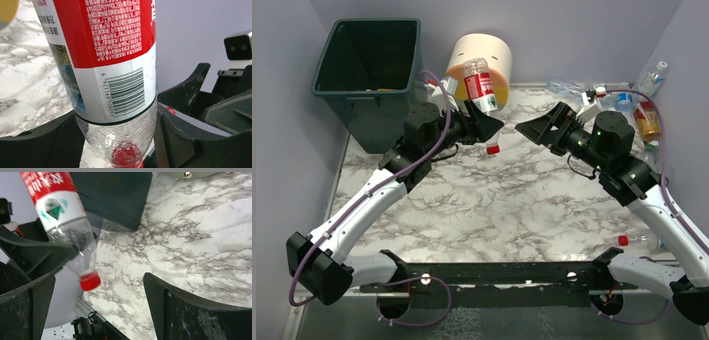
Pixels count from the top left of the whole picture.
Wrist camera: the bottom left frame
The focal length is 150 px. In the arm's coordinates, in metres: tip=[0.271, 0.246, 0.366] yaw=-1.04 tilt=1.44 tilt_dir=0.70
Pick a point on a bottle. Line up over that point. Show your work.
Bottle: at (57, 203)
Going straight down, the gripper lands at: (223, 307)
Error right in the image ≈ -0.026 m
Error up in the image ≈ 0.092 m
Image right, in the arm's axes = (cos(yaw), sin(yaw)) = (cos(-1.04), sin(-1.04)) = (0.506, -0.862)
Image up, in the arm's axes = (-sin(yaw), cos(yaw)) = (0.862, 0.506)
Move = error right * image right + error up * image up = -0.026 * (0.506, -0.862) + 0.092 * (0.862, 0.506) = (0.066, 0.069) m
New position = tip + move = (0.271, 0.246) + (0.066, 0.069) = (0.337, 0.315) m
Length of the move = sqrt(0.066^2 + 0.069^2) = 0.095 m
Lined up to begin with (within 0.02 m)? 0.095 >= 0.02, so no
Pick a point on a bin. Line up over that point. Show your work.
Bin: at (113, 196)
Going straight down, the gripper lands at: (223, 307)
Error right in the image ≈ -0.147 m
Error up in the image ≈ 0.362 m
Image right, in the arm's axes = (cos(yaw), sin(yaw)) = (cos(-1.04), sin(-1.04)) = (0.506, -0.862)
Image up, in the arm's axes = (-sin(yaw), cos(yaw)) = (0.862, 0.506)
Move = error right * image right + error up * image up = -0.147 * (0.506, -0.862) + 0.362 * (0.862, 0.506) = (0.238, 0.310) m
New position = tip + move = (0.271, 0.246) + (0.238, 0.310) = (0.509, 0.556) m
Length of the move = sqrt(0.238^2 + 0.310^2) = 0.391 m
Lined up to begin with (within 0.02 m)? 0.391 >= 0.02, so no
